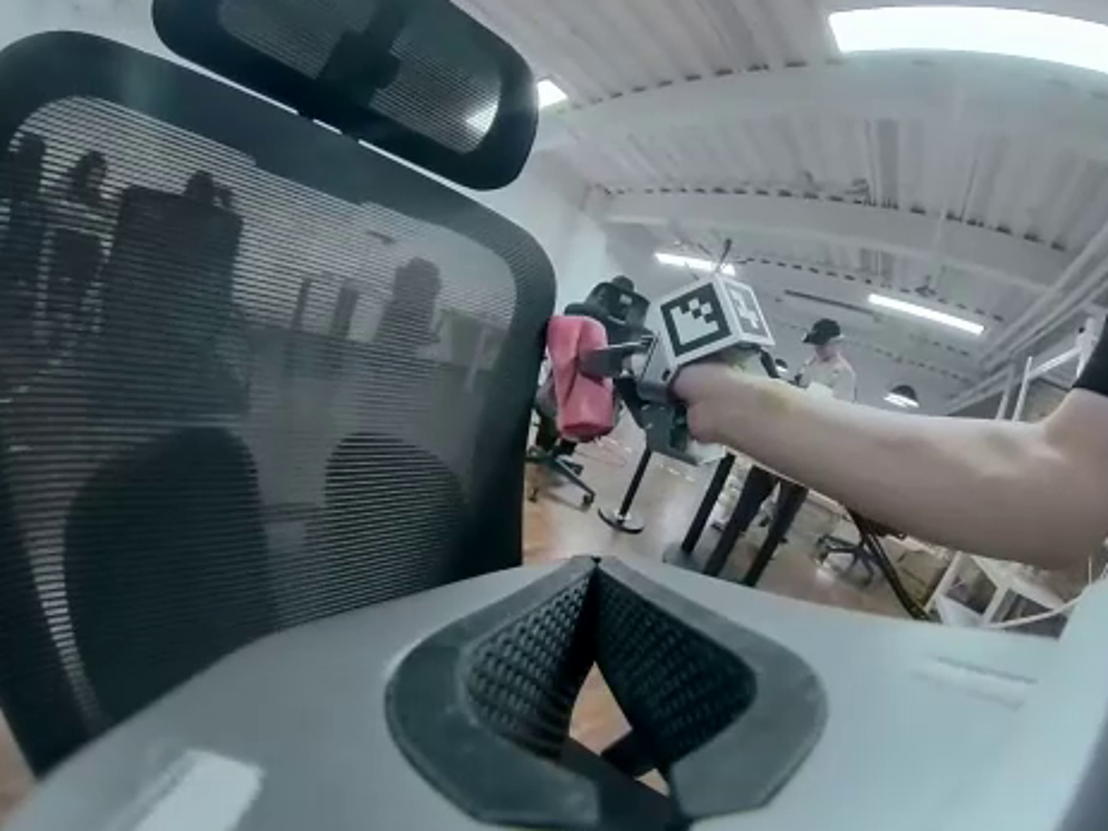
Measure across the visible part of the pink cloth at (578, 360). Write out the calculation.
Real span ≈ 13.9 cm
Edge pixels: (574, 317), (587, 439)
Apparent span = √((587 - 574)² + (439 - 317)²) = 123 px
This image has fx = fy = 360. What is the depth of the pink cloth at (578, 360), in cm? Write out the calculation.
Distance from the camera = focal length × real span / apparent span = 360 × 13.9 / 123 = 40.7 cm
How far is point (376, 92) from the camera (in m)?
0.220
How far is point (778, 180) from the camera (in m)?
2.864
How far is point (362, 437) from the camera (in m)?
0.235
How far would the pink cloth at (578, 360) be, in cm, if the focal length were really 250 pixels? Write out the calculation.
Distance from the camera = focal length × real span / apparent span = 250 × 13.9 / 123 = 28.3 cm
